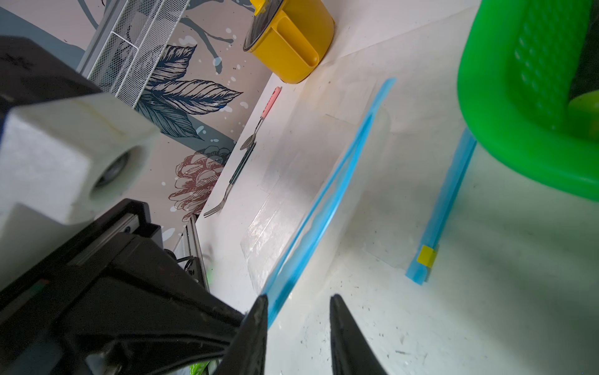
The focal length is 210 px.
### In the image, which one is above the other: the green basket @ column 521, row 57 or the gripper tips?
The green basket @ column 521, row 57

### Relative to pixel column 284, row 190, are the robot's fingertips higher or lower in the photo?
Lower

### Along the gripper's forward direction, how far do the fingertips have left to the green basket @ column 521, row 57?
0.061 meters

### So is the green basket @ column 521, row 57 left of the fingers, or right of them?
Right

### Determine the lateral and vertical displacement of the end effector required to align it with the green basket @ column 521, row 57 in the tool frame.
0.113 meters right / 0.094 meters up

